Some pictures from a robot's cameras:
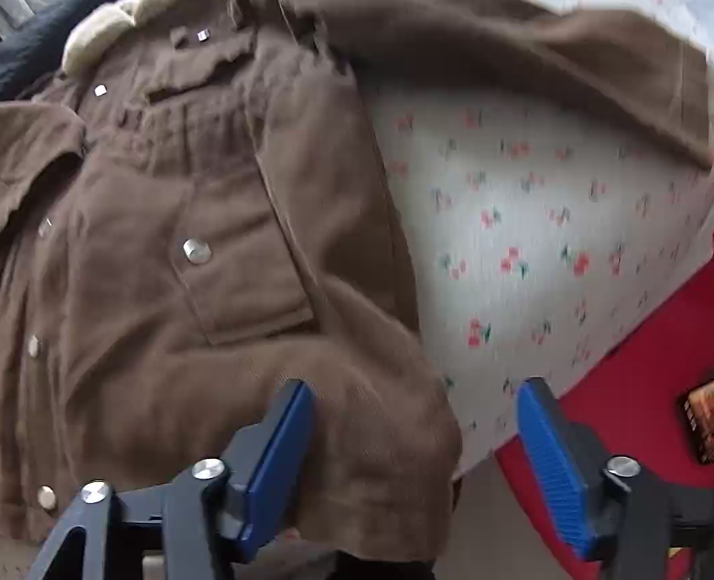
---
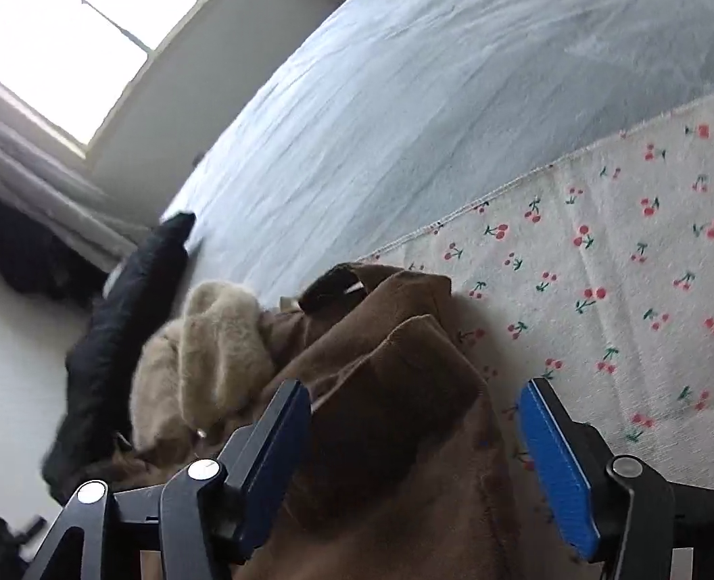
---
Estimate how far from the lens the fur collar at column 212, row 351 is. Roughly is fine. 358 mm from the camera.
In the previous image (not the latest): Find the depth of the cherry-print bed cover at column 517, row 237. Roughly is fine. Maybe 225 mm.
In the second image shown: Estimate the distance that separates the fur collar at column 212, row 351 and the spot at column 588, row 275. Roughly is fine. The distance is about 307 mm.
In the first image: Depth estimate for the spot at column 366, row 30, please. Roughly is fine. The depth is 257 mm.
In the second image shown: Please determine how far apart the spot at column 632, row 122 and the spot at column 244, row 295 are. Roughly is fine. I get 353 mm.
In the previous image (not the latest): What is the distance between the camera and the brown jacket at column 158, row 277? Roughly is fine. Looks like 216 mm.
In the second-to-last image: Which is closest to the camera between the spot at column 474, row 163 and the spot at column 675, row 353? The spot at column 474, row 163.
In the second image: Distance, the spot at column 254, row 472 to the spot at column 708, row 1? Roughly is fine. About 477 mm, straight-line.
